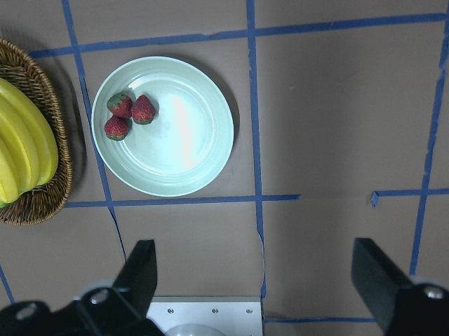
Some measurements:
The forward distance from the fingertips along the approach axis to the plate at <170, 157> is 32.4 cm.
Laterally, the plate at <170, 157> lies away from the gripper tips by 10.6 cm left.
